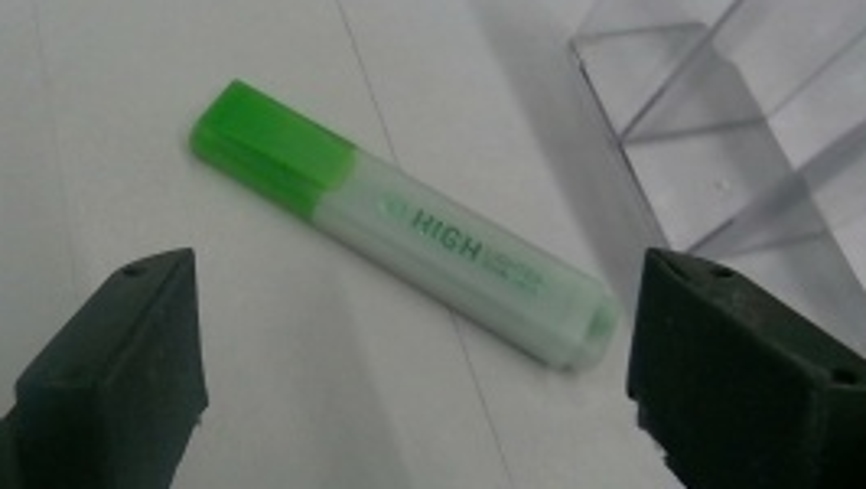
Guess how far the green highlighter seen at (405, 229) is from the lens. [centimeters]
18.2 cm
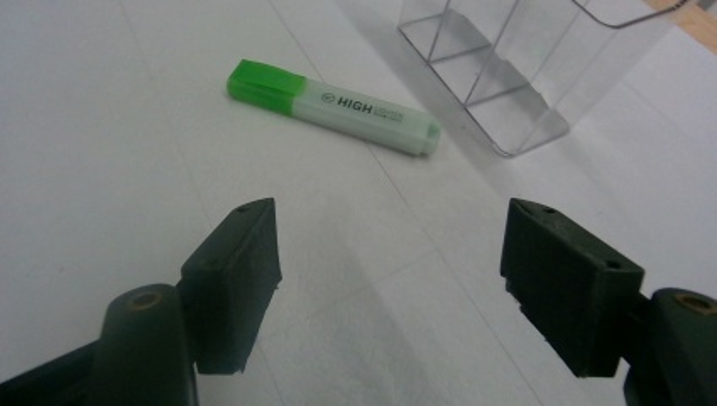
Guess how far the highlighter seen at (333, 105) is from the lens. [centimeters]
20.2 cm
